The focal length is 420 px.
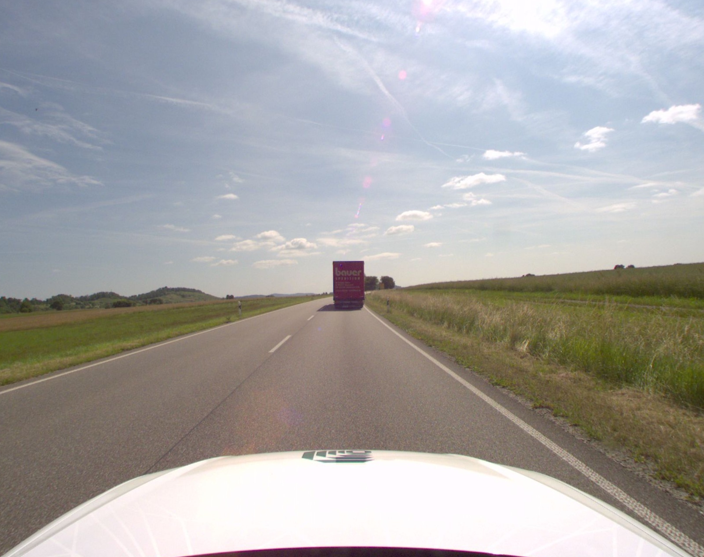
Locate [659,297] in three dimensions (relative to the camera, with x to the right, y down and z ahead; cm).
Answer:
(1249, 77, 1800)

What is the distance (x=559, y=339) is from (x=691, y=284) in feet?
39.0

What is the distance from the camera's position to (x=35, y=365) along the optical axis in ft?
31.7

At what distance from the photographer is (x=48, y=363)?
9870 millimetres

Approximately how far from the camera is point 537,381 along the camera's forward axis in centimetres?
704

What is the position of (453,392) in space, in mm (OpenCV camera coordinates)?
(1514, 1694, 6451)

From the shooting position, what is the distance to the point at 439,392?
252 inches

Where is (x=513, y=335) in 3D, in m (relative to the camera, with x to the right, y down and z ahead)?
(4.25, 1.48, 11.47)

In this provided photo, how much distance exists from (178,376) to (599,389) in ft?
23.1

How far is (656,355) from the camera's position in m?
6.64

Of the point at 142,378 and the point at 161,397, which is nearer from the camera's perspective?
the point at 161,397

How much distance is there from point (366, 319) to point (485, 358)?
42.5 feet

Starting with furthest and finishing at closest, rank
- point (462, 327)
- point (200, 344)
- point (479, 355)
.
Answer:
1. point (462, 327)
2. point (200, 344)
3. point (479, 355)

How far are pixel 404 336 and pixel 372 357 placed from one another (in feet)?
15.6

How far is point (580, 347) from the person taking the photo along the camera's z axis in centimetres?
809

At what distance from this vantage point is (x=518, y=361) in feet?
29.4

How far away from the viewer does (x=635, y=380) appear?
6.69 metres

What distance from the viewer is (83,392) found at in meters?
6.52

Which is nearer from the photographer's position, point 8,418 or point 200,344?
point 8,418

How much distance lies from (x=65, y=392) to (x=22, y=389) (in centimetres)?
92

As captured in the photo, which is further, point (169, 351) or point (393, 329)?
point (393, 329)

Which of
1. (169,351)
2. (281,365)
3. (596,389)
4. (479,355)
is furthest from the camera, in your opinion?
(169,351)

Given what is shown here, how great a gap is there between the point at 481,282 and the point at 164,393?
4008 centimetres
